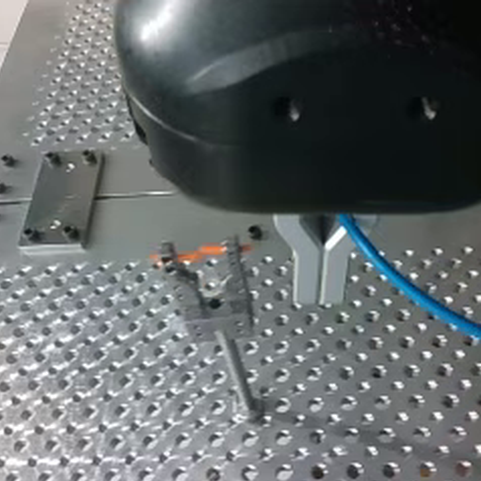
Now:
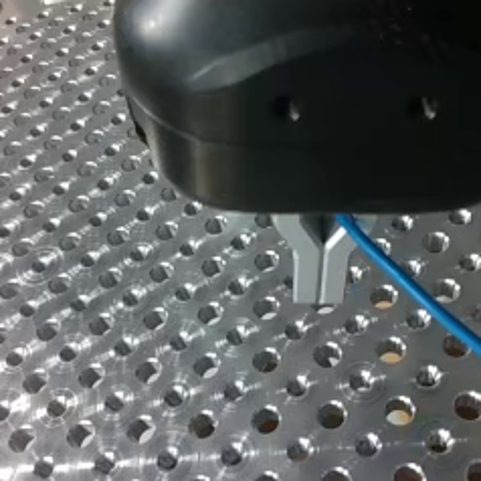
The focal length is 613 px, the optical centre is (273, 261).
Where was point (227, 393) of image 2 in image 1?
out of view
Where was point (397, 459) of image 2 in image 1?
out of view
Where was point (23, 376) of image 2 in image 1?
out of view
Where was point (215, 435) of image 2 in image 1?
out of view
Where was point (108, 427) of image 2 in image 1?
out of view
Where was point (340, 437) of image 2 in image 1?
out of view
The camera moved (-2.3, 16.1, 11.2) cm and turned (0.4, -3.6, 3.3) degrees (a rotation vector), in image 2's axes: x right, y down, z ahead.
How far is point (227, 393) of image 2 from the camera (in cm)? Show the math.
Same point in image 1: out of view, so can't triangulate
Estimated depth ≈ 19.9 cm
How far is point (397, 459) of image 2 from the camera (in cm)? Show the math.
Same point in image 1: out of view, so can't triangulate
Estimated depth ≈ 17.6 cm
